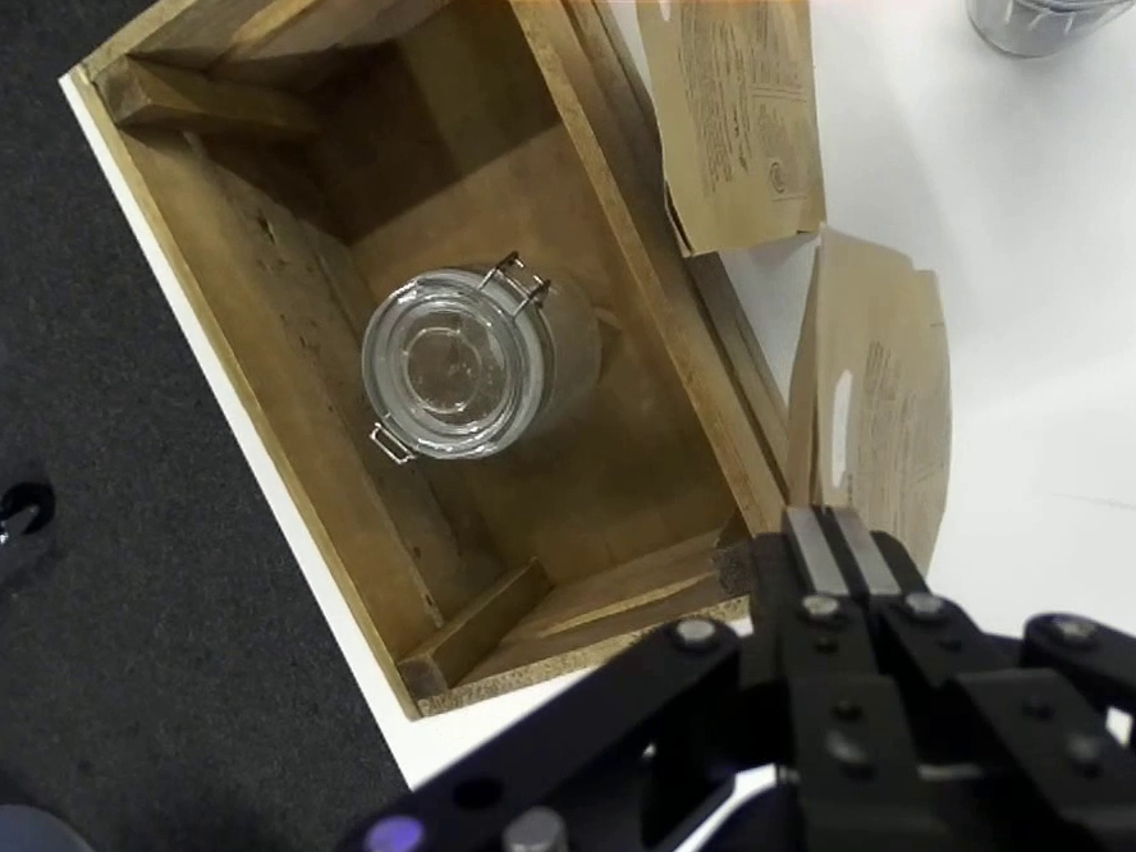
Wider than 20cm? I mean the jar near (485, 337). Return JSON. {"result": false}
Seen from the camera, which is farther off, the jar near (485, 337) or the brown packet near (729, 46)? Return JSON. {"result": "jar"}
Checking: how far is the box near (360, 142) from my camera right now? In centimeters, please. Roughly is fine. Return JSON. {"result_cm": 53}
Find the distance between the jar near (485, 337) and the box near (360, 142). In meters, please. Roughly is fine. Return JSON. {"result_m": 0.19}
